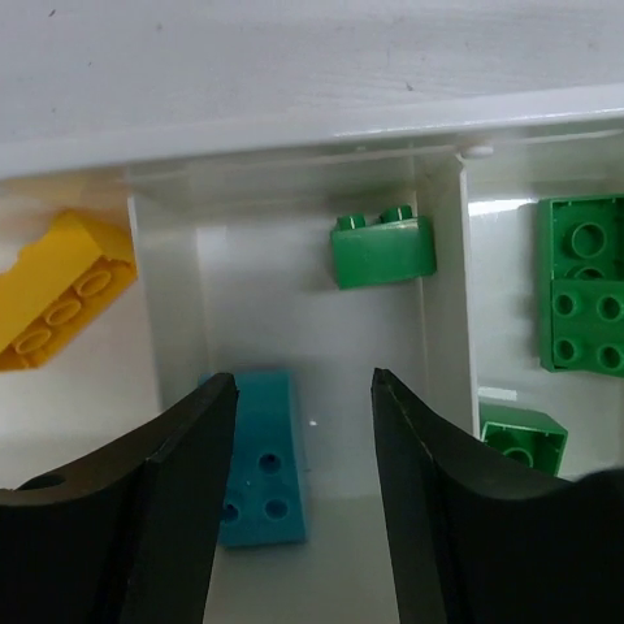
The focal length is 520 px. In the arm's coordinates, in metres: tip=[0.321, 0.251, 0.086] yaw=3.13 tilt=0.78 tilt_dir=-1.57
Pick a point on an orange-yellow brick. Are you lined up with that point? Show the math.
Orange-yellow brick: pixel (43, 293)
Spot straight below the gripper: (311, 351)
Offset right in the image ≈ -0.087 m
Offset up in the image ≈ 0.026 m
Image right, in the arm's axes = (cos(yaw), sin(yaw)) = (cos(3.13), sin(3.13)) = (-1.000, 0.012)
Image up, in the arm's axes = (-sin(yaw), cos(yaw)) = (-0.012, -1.000)
Move = offset right × image right + offset up × image up = -0.087 × (-1.000, 0.012) + 0.026 × (-0.012, -1.000) = (0.087, -0.027) m
Target = tip + move = (0.321, 0.251) + (0.087, -0.027) = (0.408, 0.224) m
Distance to move = √(0.087² + (-0.027)²) = 0.091 m
Lined up (within 0.02 m)? 0.091 ≥ 0.02, so no
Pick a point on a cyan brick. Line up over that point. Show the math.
Cyan brick: pixel (260, 458)
Spot straight below the gripper: (311, 351)
Offset right in the image ≈ -0.016 m
Offset up in the image ≈ -0.028 m
Image right, in the arm's axes = (cos(yaw), sin(yaw)) = (cos(3.13), sin(3.13)) = (-1.000, 0.012)
Image up, in the arm's axes = (-sin(yaw), cos(yaw)) = (-0.012, -1.000)
Move = offset right × image right + offset up × image up = -0.016 × (-1.000, 0.012) + (-0.028) × (-0.012, -1.000) = (0.016, 0.028) m
Target = tip + move = (0.321, 0.251) + (0.016, 0.028) = (0.337, 0.279) m
Distance to move = √(0.016² + 0.028²) = 0.032 m
Lined up before the move (within 0.02 m)? 0.032 ≥ 0.02, so no
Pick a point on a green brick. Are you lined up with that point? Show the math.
Green brick: pixel (384, 248)
Spot straight below the gripper: (311, 351)
Offset right in the image ≈ 0.026 m
Offset up in the image ≈ 0.038 m
Image right, in the arm's axes = (cos(yaw), sin(yaw)) = (cos(3.13), sin(3.13)) = (-1.000, 0.012)
Image up, in the arm's axes = (-sin(yaw), cos(yaw)) = (-0.012, -1.000)
Move = offset right × image right + offset up × image up = 0.026 × (-1.000, 0.012) + 0.038 × (-0.012, -1.000) = (-0.026, -0.038) m
Target = tip + move = (0.321, 0.251) + (-0.026, -0.038) = (0.295, 0.213) m
Distance to move = √((-0.026)² + (-0.038)²) = 0.046 m
Lined up (within 0.02 m)? 0.046 ≥ 0.02, so no
